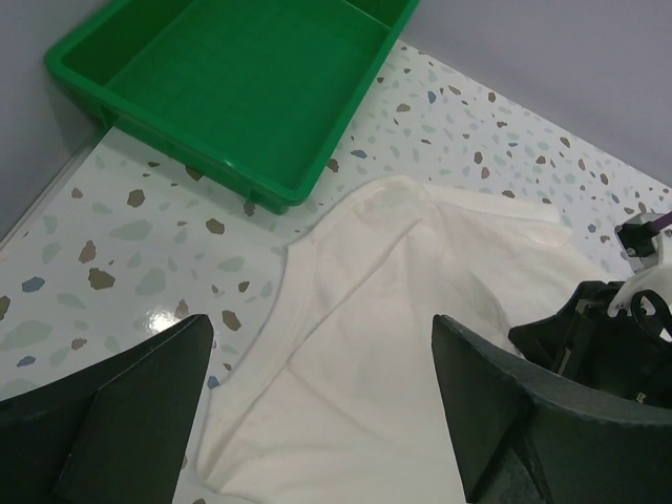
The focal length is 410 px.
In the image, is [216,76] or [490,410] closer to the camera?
[490,410]

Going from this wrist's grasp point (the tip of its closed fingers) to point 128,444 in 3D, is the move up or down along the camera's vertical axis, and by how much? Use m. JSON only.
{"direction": "down", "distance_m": 0.017}

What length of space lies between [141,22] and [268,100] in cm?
14.5

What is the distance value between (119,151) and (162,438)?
0.359m

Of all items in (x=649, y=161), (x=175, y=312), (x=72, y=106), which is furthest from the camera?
(x=649, y=161)

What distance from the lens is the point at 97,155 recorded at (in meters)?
0.381

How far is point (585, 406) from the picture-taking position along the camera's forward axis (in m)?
0.070

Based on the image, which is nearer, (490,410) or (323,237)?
(490,410)

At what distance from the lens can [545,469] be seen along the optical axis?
6.8 centimetres

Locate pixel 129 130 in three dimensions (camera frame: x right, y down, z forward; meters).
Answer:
(-0.203, -0.119, 0.387)

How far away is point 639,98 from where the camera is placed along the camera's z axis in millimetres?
560

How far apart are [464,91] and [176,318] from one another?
47.4 centimetres

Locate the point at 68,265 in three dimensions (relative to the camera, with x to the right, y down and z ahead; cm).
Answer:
(-23.0, 0.8, 34.0)

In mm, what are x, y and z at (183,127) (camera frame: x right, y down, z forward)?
(-163, -131, 417)

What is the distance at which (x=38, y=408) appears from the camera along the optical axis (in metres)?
0.068

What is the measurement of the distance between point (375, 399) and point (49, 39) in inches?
16.44

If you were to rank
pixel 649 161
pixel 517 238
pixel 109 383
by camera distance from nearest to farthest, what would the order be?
pixel 109 383 < pixel 517 238 < pixel 649 161

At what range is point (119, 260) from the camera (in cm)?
35.3

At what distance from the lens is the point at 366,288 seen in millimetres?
411

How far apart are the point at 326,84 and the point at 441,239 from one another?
0.233 metres

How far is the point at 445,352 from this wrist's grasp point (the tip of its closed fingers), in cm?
4.5

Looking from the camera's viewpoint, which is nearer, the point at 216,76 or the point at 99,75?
the point at 99,75

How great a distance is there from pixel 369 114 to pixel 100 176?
11.88 inches

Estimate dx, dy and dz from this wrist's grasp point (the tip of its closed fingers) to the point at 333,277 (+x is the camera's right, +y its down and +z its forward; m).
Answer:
(-0.001, -0.002, 0.256)

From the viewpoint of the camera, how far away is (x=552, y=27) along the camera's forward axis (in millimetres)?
520

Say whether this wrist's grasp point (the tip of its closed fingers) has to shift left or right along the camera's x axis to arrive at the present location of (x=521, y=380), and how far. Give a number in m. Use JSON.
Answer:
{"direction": "right", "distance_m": 0.046}

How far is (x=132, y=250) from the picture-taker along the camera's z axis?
1.179ft
